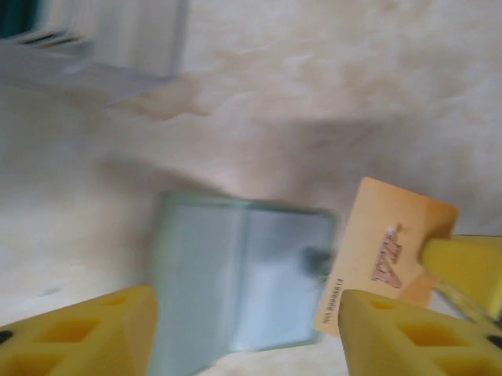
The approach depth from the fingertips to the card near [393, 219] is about 2.8 in.
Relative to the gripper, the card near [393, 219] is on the right.
